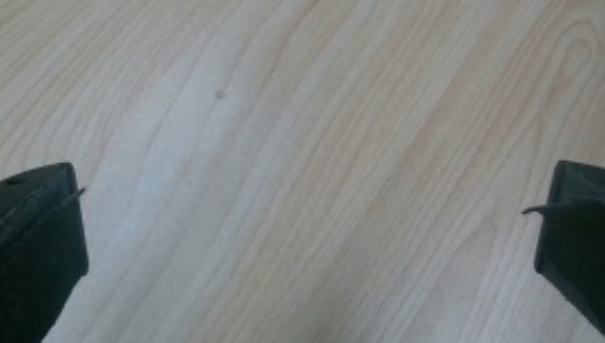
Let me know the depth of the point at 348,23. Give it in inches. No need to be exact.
It's roughly 9 in from the lens.

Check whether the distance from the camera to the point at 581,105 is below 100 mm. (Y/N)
N

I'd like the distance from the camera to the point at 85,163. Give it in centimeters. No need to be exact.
Its depth is about 17 cm.

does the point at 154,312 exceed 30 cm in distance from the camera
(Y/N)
N

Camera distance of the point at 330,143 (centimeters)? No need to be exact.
19 cm, roughly.

